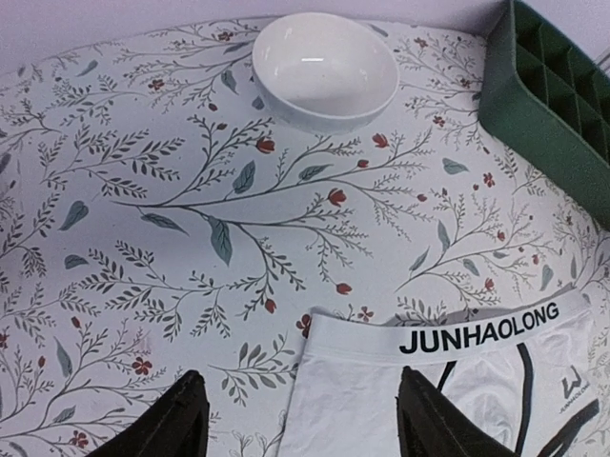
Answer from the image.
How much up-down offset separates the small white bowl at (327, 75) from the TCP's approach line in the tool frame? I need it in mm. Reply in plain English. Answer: About 91 mm up.
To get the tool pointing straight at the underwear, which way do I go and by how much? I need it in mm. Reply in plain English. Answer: 198 mm to the right and 144 mm down to line up with the underwear.
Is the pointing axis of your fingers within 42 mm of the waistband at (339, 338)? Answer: no
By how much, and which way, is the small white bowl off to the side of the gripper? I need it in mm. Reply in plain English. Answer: Maybe 21 mm to the right.
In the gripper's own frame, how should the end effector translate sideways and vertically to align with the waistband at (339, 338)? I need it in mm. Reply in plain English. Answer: To center the waistband at (339, 338) on the tool axis, the gripper moves 27 mm to the right and 90 mm down.
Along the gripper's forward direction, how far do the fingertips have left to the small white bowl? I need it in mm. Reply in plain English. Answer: Still 241 mm.
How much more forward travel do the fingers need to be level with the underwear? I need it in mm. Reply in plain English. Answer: 98 mm from the fingertips.
